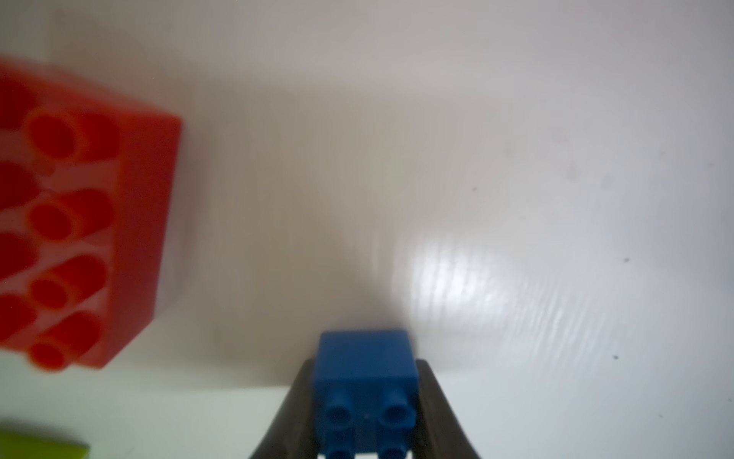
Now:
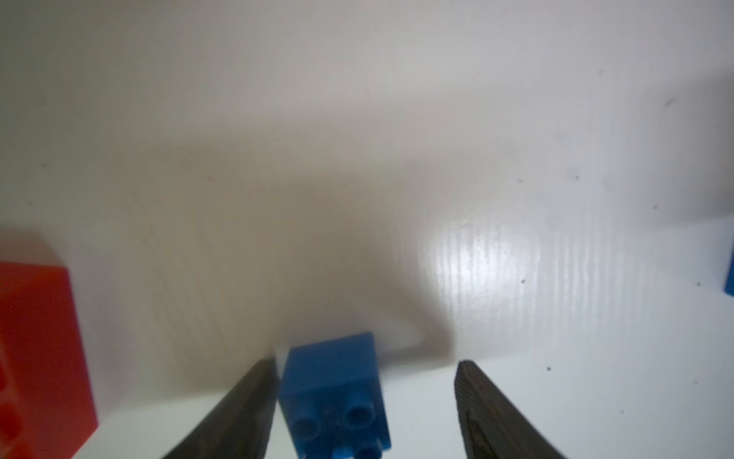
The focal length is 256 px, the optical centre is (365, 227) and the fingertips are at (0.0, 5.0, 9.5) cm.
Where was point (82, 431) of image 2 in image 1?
[140, 318]
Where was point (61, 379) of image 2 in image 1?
[143, 247]
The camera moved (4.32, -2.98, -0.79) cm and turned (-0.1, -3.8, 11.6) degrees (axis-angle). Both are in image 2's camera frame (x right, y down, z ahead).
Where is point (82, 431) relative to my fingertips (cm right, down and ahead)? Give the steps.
In image 1: (140, 318)
Lens distortion: small
Without the rotation = (140, 318) rotated by (0.1, 3.8, -11.6) degrees = (190, 352)
Parallax in x = 190 - 82 = 108 px
Pixels from centre = 190 - 365 = -175 px
Depth = (focal length * move right - pixels from centre * move ahead) / parallax = (256 * 4.32 - (-175) * (-0.79)) / 108 = (1105.92 - 138.25) / 108 = 967.67 / 108 = 9.0 cm
Right of the camera ~ -10.0 cm
Down from the camera ~ 6.7 cm
From the fingertips = (right, down, depth) - fingertips = (-10.0, 6.7, 9.0) - (0.0, 5.0, 9.5) = (-10.0, 1.7, -0.5) cm
Between the fingers? no
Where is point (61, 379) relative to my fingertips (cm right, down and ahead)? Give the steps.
In image 1: (143, 247)
Lens distortion: small
Without the rotation = (143, 247) rotated by (0.1, 3.8, -11.6) degrees = (179, 286)
Parallax in x = 179 - 61 = 118 px
Pixels from centre = 179 - 365 = -186 px
Depth = (focal length * move right - pixels from centre * move ahead) / parallax = (256 * 4.32 - (-186) * (-0.79)) / 118 = (1105.92 - 146.94) / 118 = 958.98 / 118 = 8.1 cm
Right of the camera ~ -9.6 cm
Down from the camera ~ 4.5 cm
From the fingertips = (right, down, depth) - fingertips = (-9.6, 4.5, 8.1) - (0.0, 5.0, 9.5) = (-9.6, -0.5, -1.4) cm
Between the fingers? no
